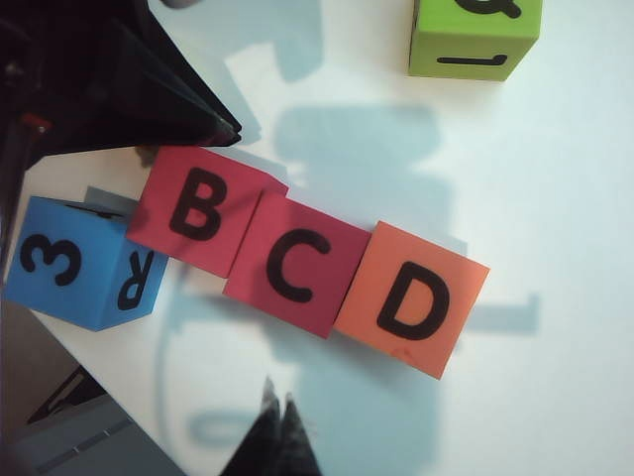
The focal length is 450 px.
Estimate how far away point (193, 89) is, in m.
0.180
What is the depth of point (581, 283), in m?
0.229
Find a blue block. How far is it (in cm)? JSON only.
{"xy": [77, 272], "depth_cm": 20.4}
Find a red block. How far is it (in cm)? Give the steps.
Pixel: (201, 195)
Endpoints: (145, 185), (248, 227)
Span in the image = √((248 - 145)² + (227 - 185)²) = 111 px
True span ≈ 5.0 cm
Distance from the camera = focal length × true span / span in the image = 450 × 5.0 / 111 = 20.3 cm
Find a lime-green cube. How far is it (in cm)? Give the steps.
Pixel: (463, 39)
Endpoints: (411, 40), (535, 40)
Span in the image = 535 - 411 = 124 px
True span ≈ 5.1 cm
Distance from the camera = focal length × true span / span in the image = 450 × 5.1 / 124 = 18.5 cm
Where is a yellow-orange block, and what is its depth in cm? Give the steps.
Pixel: (414, 290)
Endpoints: (385, 352), (434, 244)
Span in the image = √((434 - 385)² + (352 - 244)²) = 119 px
True span ≈ 5.0 cm
Distance from the camera = focal length × true span / span in the image = 450 × 5.0 / 119 = 18.9 cm
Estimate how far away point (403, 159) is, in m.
0.240
